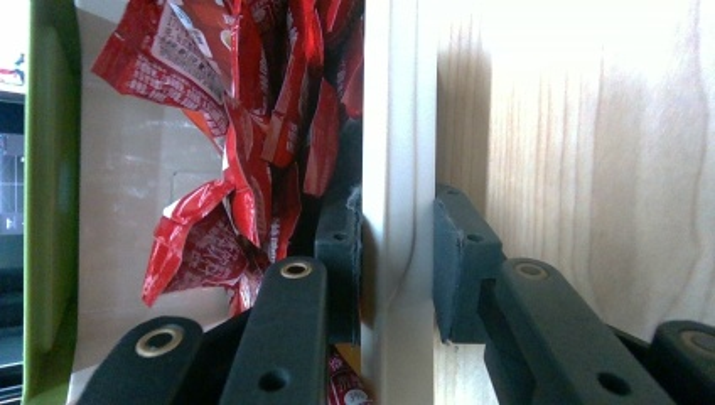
1. does the point at column 511, row 210 sit further than 8 centimeters away from the lens
Yes or no?
Yes
2. What's the depth to the point at column 655, row 215 in centimeters? A rough figure will do.
9 centimeters
3. From the camera, how far is the point at column 564, row 118 in centimeters? A rough figure will do.
11 centimeters
4. Need to know if the point at column 651, row 24 is further from the camera than the point at column 46, row 346. Yes or no?
No
5. What's the distance from my viewpoint to the point at column 557, row 51 in centimeters? A rough figure will do.
11 centimeters
6. I'd like the distance from the camera to the point at column 498, row 108. In centimeters, please. A rough figure will do.
13 centimeters
7. For the log: distance between the point at column 655, row 215 and the point at column 564, row 118 in centimeters? A rough figure will do.
4 centimeters
